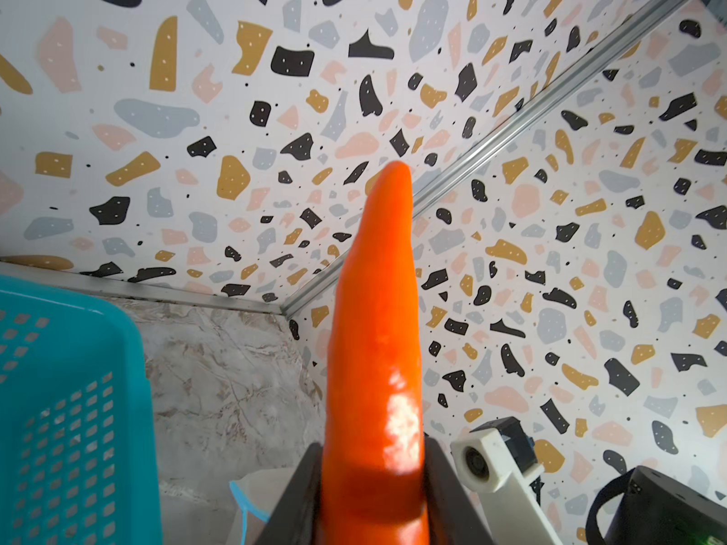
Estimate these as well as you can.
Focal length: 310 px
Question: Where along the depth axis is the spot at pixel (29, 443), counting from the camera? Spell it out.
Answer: nine inches

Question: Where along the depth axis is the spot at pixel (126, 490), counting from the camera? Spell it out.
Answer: seven inches

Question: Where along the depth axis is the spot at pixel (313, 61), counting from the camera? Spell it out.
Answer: thirteen inches

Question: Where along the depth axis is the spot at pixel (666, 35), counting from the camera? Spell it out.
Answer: twenty-two inches

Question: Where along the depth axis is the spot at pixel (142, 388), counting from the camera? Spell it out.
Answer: nine inches

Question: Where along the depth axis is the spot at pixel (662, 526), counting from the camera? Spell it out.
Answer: seven inches

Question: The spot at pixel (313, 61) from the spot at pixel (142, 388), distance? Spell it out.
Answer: thirteen inches

